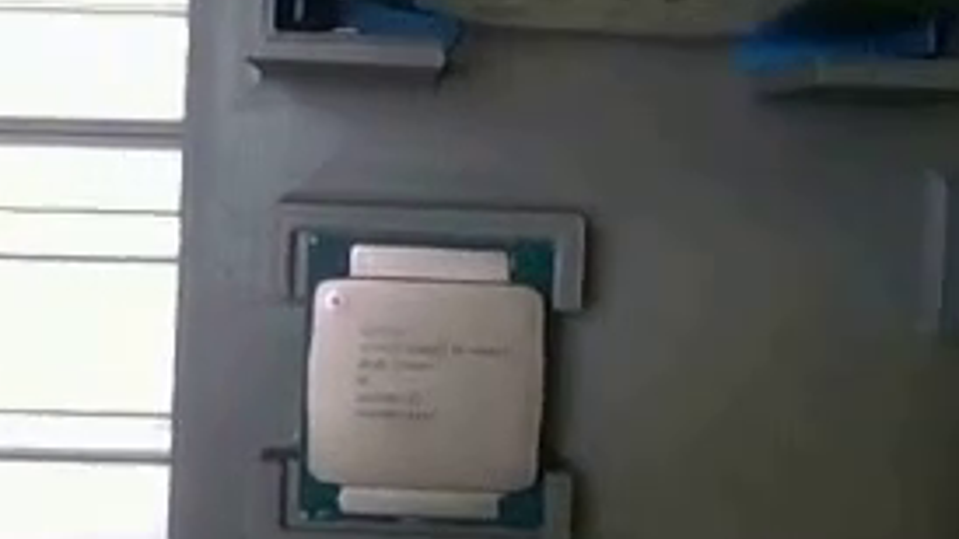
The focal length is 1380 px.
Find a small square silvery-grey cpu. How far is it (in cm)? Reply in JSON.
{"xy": [421, 369], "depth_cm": 24.8}
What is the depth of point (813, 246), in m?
0.260
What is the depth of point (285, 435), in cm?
26.1
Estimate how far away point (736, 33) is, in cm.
24.8
